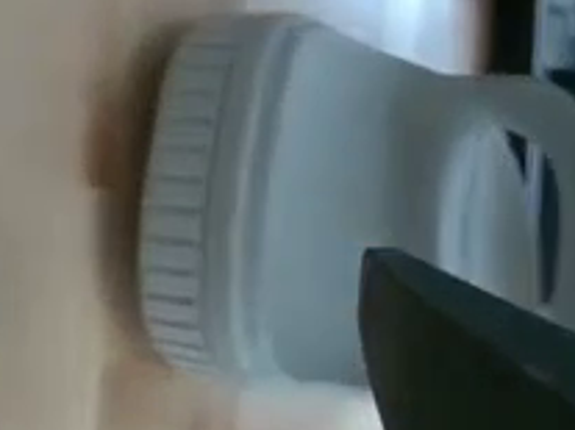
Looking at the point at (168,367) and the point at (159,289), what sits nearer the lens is the point at (159,289).
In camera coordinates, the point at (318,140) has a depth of 19 cm.
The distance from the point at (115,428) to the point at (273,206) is 6 cm.
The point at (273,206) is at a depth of 17 cm.
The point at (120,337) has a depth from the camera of 19 cm.
